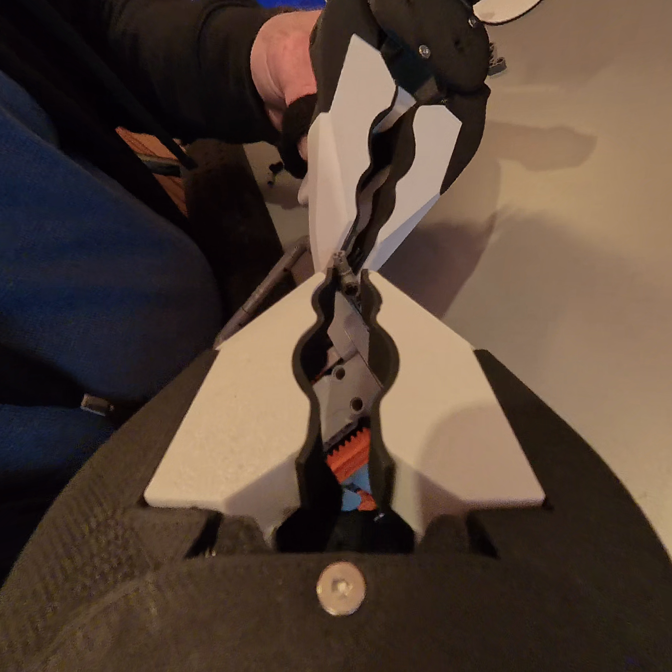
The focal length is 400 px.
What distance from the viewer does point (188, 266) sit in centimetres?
29.1

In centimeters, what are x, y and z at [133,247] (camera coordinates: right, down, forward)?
(-12.6, -5.8, 25.1)

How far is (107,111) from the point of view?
0.32m

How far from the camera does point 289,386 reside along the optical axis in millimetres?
85

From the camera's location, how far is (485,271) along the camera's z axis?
0.27 meters

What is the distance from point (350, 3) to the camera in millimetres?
157

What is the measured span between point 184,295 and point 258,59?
15.6 centimetres

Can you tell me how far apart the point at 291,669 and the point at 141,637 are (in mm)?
17

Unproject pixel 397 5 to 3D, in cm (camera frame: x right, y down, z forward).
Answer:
(2.7, -14.4, 16.3)

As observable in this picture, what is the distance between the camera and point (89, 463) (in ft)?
0.23

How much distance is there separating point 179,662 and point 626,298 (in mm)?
247

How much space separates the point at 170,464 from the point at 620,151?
302mm

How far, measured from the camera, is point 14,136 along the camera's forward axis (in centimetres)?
19.2

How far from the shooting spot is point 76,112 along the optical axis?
0.820 ft

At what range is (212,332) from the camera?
1.008ft

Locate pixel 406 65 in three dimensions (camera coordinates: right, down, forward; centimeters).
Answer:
(3.3, -12.5, 17.5)
